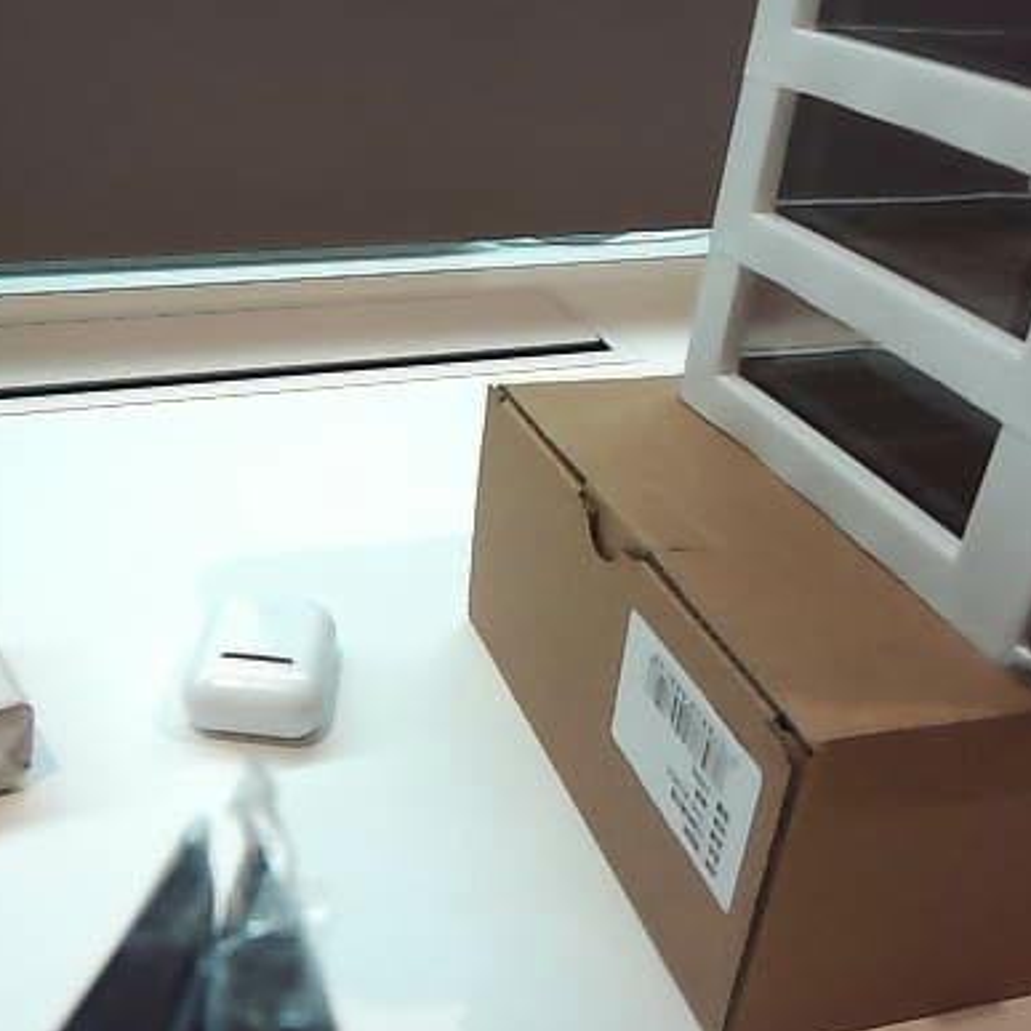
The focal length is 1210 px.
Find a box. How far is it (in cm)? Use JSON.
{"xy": [869, 829], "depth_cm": 24.8}
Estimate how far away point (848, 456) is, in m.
0.305
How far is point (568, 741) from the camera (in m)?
0.336
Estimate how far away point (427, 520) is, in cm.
46.6
